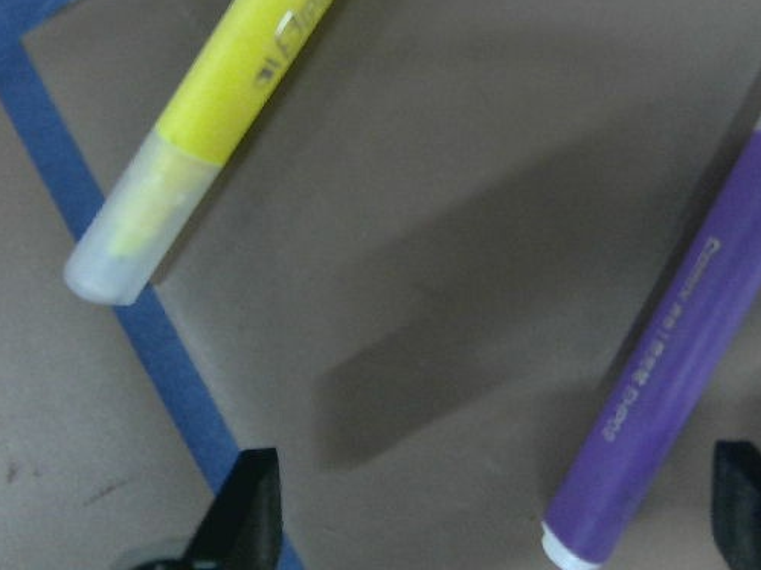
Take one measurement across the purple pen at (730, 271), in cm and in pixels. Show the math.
Real size ≈ 1.5 cm
Opposite edges: (690, 249), (758, 286)
Size in the image = sqrt((758 - 690)^2 + (286 - 249)^2) = 77 px
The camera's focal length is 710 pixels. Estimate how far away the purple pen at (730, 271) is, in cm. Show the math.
Depth = focal length * real size / size in the image = 710 * 1.5 / 77 = 13.8 cm
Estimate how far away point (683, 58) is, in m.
0.14
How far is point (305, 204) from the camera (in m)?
0.15
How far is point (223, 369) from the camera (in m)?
0.15
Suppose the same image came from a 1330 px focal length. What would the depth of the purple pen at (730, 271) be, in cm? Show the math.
Depth = focal length * real size / size in the image = 1330 * 1.5 / 77 = 25.9 cm
